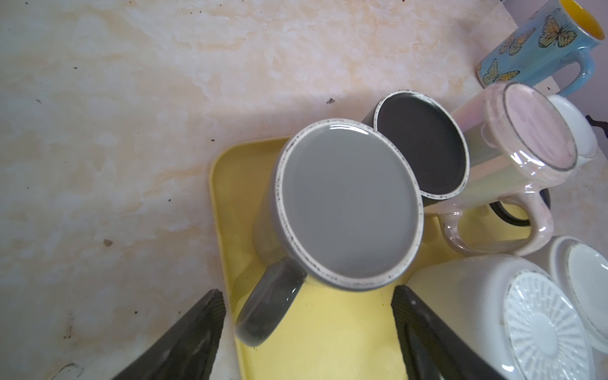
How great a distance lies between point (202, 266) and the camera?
17.1cm

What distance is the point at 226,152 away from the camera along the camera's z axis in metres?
0.19

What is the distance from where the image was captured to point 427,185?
13.6 centimetres

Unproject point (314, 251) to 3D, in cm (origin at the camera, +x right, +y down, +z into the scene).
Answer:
(0.3, 2.6, 8.5)

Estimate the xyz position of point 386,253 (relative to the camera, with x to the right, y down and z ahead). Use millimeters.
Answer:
(35, 30, 94)

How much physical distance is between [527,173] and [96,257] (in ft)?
1.03

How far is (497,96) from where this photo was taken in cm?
15.8

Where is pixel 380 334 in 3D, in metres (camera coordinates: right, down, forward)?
(0.065, 0.129, 0.191)

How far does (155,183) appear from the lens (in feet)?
0.59

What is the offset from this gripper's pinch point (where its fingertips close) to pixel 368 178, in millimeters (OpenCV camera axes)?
(30, -52, 9)

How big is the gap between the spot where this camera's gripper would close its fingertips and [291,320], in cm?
9.8

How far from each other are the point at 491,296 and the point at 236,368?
0.18 m

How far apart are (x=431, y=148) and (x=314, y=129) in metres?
0.10

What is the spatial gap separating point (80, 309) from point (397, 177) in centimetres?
21.9

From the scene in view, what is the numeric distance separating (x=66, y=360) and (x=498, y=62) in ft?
1.93

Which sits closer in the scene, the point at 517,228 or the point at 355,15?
the point at 517,228

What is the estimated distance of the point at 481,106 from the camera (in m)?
0.16

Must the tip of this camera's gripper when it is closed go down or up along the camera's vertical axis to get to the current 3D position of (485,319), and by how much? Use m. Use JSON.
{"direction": "down", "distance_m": 0.029}

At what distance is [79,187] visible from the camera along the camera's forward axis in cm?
16.5

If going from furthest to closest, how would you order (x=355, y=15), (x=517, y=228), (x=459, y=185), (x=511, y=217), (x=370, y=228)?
(x=355, y=15) > (x=517, y=228) > (x=511, y=217) > (x=459, y=185) > (x=370, y=228)

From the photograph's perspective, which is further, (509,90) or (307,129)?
(509,90)

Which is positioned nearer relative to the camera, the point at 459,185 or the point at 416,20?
the point at 459,185

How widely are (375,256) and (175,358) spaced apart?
0.08 meters

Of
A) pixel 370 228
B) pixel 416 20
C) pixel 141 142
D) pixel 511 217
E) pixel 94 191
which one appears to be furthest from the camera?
pixel 416 20

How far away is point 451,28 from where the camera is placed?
41.6 centimetres

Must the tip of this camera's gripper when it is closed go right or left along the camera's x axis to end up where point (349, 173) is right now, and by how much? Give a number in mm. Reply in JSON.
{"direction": "right", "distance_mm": 21}

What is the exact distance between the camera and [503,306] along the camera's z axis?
0.432ft
